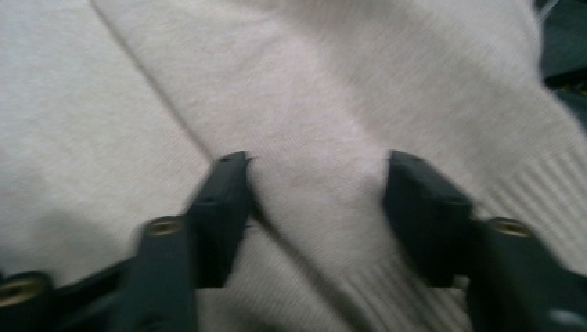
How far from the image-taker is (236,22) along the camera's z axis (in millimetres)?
166

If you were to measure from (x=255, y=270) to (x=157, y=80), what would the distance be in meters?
0.111

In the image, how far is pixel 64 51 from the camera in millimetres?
163

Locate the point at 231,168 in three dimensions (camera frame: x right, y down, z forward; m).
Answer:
(-0.018, 0.001, 0.088)

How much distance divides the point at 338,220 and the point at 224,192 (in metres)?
0.037

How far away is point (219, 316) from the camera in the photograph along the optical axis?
3.36 inches

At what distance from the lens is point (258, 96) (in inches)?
4.80

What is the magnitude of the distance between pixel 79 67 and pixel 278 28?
0.106 metres

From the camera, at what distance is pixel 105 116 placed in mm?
139

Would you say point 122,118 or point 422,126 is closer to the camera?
point 422,126

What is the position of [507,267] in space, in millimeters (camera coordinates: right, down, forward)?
(39, 18, 54)

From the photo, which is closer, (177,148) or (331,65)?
(177,148)

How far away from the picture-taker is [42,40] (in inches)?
6.63

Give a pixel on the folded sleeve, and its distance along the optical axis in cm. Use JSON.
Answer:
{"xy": [319, 208], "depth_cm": 9.5}

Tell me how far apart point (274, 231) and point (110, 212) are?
0.173 feet

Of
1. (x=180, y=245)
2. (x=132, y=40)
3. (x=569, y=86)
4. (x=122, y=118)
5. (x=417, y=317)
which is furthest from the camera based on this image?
(x=569, y=86)

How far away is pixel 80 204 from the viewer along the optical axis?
3.78 inches

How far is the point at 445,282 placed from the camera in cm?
7.4
